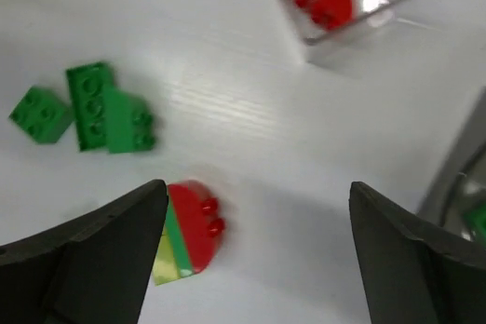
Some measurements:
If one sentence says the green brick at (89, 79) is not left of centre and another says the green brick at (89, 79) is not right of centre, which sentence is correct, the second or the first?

the second

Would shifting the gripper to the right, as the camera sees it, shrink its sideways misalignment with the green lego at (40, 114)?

no

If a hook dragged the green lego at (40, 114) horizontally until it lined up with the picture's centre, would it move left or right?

right

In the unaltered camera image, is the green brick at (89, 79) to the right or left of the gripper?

left

